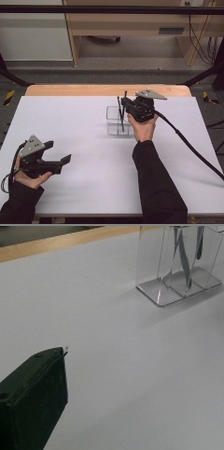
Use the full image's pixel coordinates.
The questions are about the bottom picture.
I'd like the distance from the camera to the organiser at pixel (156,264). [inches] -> 11.0 inches
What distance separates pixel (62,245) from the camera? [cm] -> 46.3 centimeters
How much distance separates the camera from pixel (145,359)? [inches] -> 9.7 inches
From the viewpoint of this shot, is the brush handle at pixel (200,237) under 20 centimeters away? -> nope
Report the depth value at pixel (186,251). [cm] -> 26.3 centimeters
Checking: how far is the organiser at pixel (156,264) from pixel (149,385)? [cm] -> 14.2 centimeters
